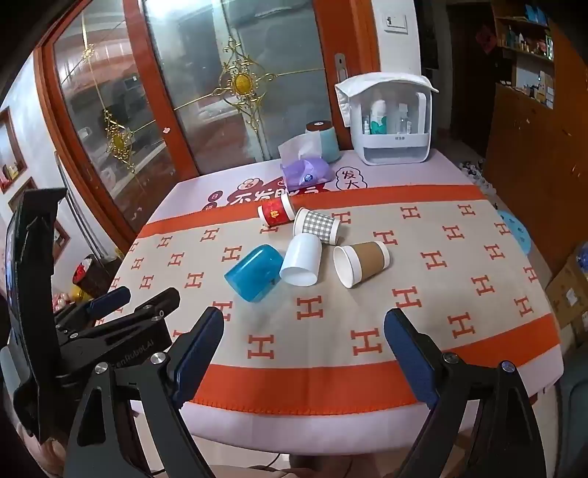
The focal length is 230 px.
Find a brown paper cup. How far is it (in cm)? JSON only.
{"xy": [358, 263], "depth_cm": 36.7}
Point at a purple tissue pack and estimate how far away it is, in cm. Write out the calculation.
Pixel: (311, 171)
Edge pixels: (283, 178), (329, 166)
Size in the image = sqrt((329 - 283)^2 + (178 - 166)^2) = 48 px
Actual size: about 13.7 cm
Depth = focal length * actual size / size in the image = 230 * 13.7 / 48 = 65.6 cm
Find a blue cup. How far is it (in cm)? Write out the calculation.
Pixel: (254, 276)
Edge pixels: (237, 292), (279, 253)
Size in the image = sqrt((279 - 237)^2 + (292 - 253)^2) = 57 px
Actual size: about 10.9 cm
Depth = focal length * actual size / size in the image = 230 * 10.9 / 57 = 44.0 cm
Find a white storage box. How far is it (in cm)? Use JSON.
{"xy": [358, 92], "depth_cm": 49.2}
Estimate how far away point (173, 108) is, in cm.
66.5
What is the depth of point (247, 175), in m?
0.790
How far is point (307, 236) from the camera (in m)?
0.440
